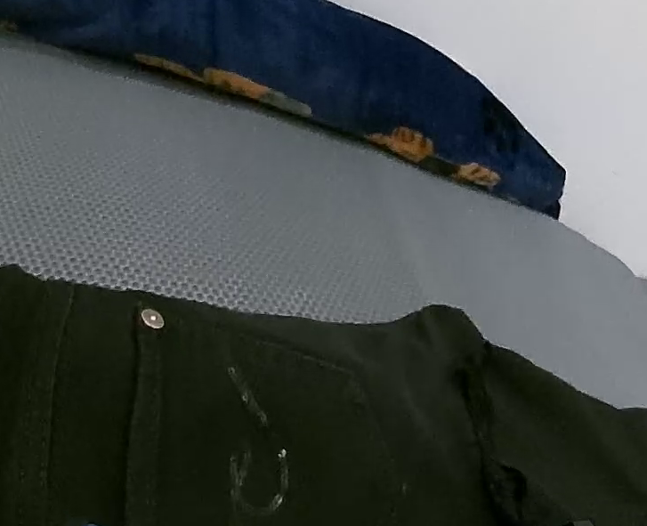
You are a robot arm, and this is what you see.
1. Along the viewing direction, how far away is the dark blue floral blanket at <237, 31>?
approximately 0.473 m
2. What's the distance from my viewpoint to the black denim pants at <183, 458>?
approximately 0.180 m
3. Which one is closer to the lens, the spot at pixel <371, 461> or the spot at pixel <30, 300>, in this image?
the spot at pixel <30, 300>
4. Estimate the camera's range to the spot at pixel <523, 490>.
approximately 0.261 m
5. Find the depth of the spot at pixel <183, 291>.
approximately 0.293 m
6. How much is the distance from the spot at pixel <30, 300> to the black denim pants at <183, 458>?
approximately 0.084 m
